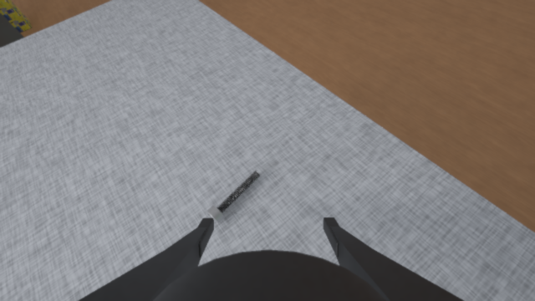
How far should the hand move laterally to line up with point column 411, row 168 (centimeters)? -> 13.2 cm to the right.
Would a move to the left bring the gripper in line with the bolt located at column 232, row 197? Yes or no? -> Yes
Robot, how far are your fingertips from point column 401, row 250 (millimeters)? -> 111 mm from the fingertips.
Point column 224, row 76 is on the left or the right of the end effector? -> I'm going with left.
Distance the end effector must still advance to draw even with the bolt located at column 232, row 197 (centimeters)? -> Something like 5.7 cm.
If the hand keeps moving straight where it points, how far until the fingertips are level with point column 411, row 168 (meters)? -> Around 0.068 m to go.
